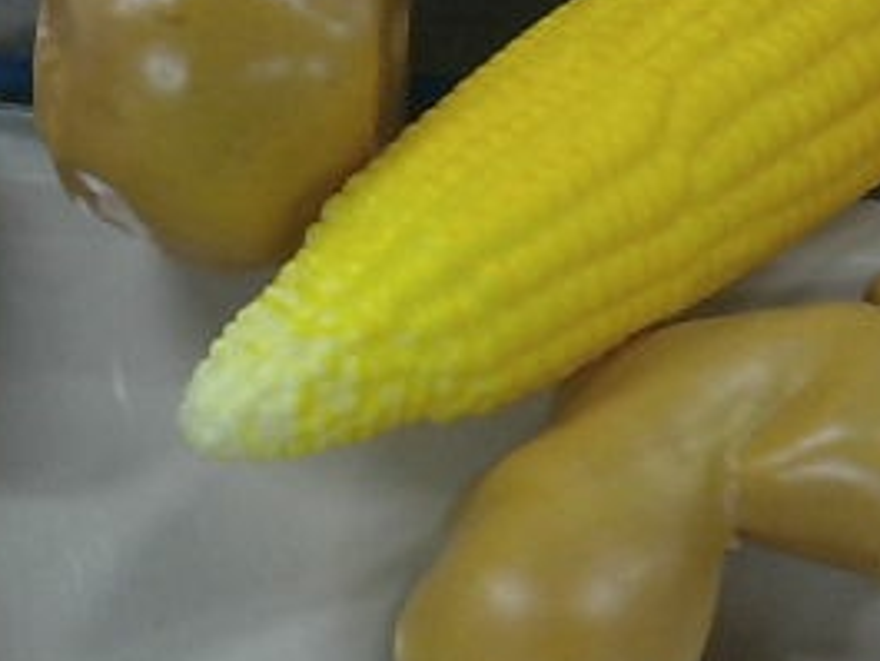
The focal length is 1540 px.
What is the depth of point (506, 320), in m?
0.20
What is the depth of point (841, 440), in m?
0.19
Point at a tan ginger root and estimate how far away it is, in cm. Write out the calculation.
Position in the image: (868, 433)
Endpoints: (727, 317), (867, 574)
Size in pixels = sqrt((867 - 727)^2 + (574 - 317)^2) = 293 px
Real size ≈ 3.9 cm
Distance = focal length * real size / size in pixels = 1540 * 3.9 / 293 = 20.5 cm
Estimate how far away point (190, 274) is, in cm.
25.4
